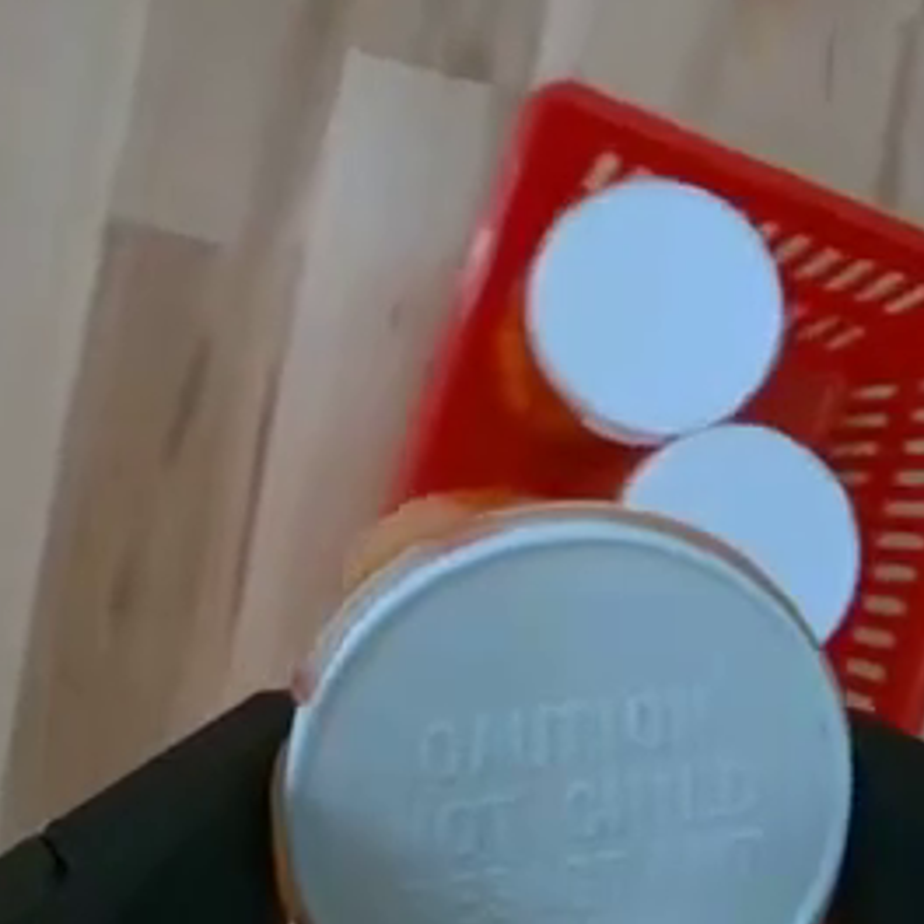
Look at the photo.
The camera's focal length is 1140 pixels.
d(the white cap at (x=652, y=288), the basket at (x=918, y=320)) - 6.9 centimeters
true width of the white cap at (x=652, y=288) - 4.6 centimeters
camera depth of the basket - 23.1 centimeters
